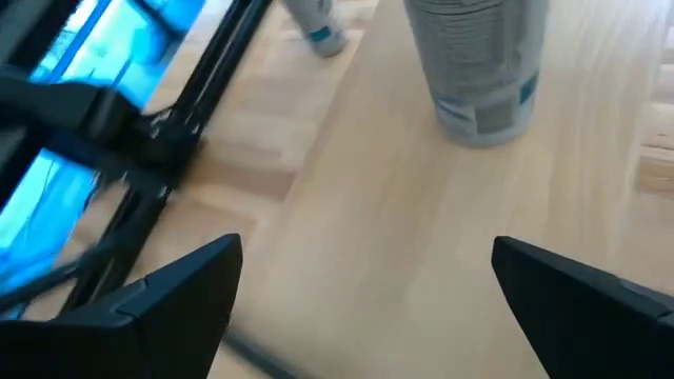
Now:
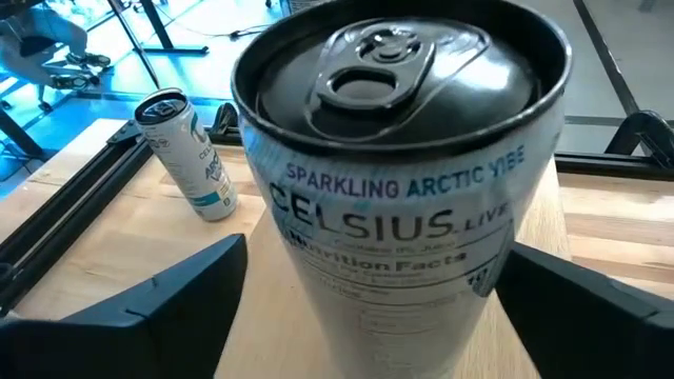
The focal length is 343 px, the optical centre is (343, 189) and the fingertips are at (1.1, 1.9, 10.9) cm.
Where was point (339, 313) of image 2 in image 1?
[422, 27]
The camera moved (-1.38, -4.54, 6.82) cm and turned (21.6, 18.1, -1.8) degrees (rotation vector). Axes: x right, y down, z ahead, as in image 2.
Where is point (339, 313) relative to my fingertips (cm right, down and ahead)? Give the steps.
In image 1: (422, 27)
Lens distortion: small
Without the rotation = (422, 27) rotated by (-21.6, -18.1, 1.8) degrees = (311, 170)
Parallax in y = 170 - 313 = -143 px
Pixels from centre = 170 - 189 = -19 px
Depth = (focal length * move down - pixels from centre * move ahead) / parallax = (343 * (-4.54) - (-19) * 6.82) / (-143) = (-1557.22 - (-129.58)) / (-143) = -1427.64 / (-143) = 10.0 cm
Right of the camera = (x - centre x) * depth / focal length = (339 - 343) * 10.0 / 343 = -0.1 cm
Down from the camera = (y - centre y) * depth / focal length = (313 - 189) * 10.0 / 343 = 3.6 cm
From the fingertips = (right, down, depth) - fingertips = (-0.1, 3.6, 10.0) - (1.1, 1.9, 10.9) = (-1.2, 1.7, -0.9) cm
Between the fingers? maybe
